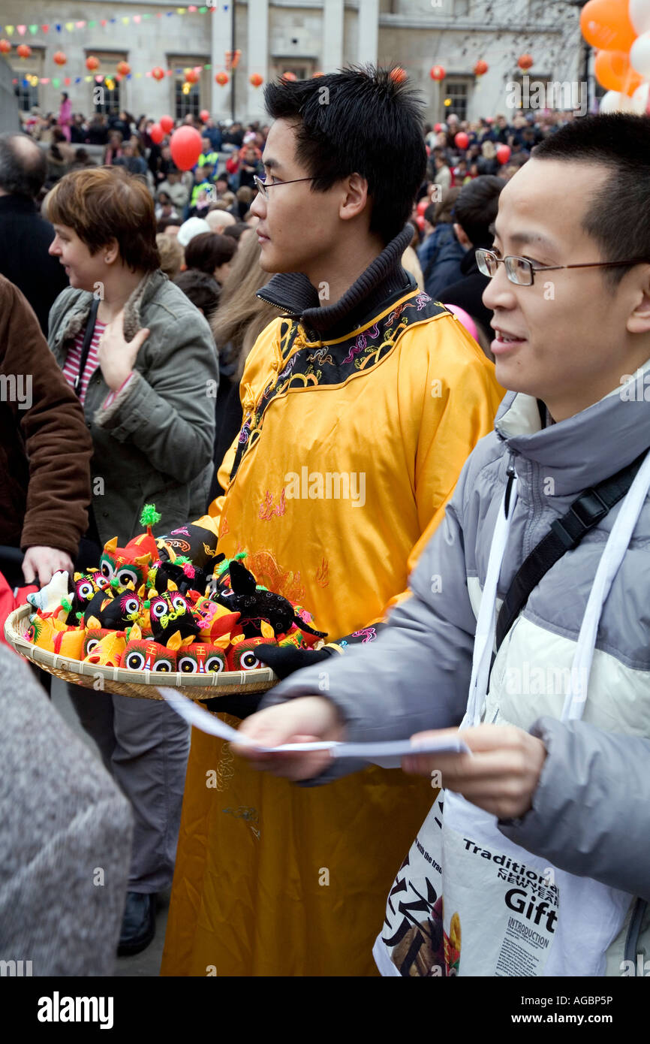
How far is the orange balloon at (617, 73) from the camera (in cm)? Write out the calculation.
Endpoints: (594, 75), (639, 75)
True size ~ 29.7 cm
Size in the image = 639 - 594 = 45 px
Focal length ~ 1010 px
Depth = focal length * true size / size in the image = 1010 * 29.7 / 45 = 666.6 cm
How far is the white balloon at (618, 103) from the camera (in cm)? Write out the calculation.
Endpoints: (599, 103), (632, 103)
True size ~ 22.6 cm
Size in the image = 632 - 599 = 33 px
Depth = focal length * true size / size in the image = 1010 * 22.6 / 33 = 691.7 cm
